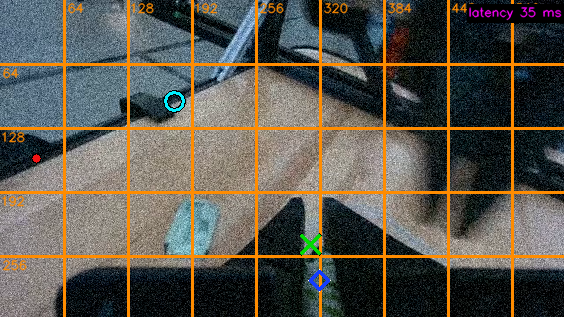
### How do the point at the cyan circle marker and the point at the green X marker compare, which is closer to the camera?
point at the green X marker

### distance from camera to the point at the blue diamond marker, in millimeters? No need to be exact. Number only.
83

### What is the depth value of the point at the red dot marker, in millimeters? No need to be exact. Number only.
235

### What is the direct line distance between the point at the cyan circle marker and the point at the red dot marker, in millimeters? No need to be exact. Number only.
146

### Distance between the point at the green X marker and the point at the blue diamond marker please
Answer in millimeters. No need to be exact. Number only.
153

